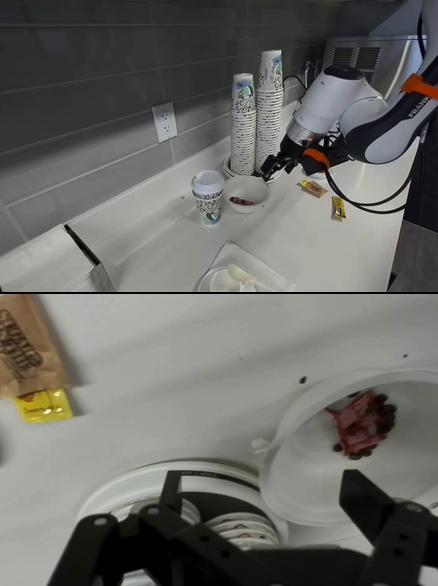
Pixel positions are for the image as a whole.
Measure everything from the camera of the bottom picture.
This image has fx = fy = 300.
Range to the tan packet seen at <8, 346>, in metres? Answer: 0.183 metres
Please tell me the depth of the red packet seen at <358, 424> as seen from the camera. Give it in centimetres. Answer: 24.5 centimetres
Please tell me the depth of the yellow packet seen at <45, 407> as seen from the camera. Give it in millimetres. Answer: 213 millimetres
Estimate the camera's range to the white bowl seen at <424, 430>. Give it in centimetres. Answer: 25.0 centimetres
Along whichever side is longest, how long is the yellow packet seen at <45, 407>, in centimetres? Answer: 3.7 centimetres
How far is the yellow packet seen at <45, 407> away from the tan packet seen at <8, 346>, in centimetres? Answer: 4.6 centimetres
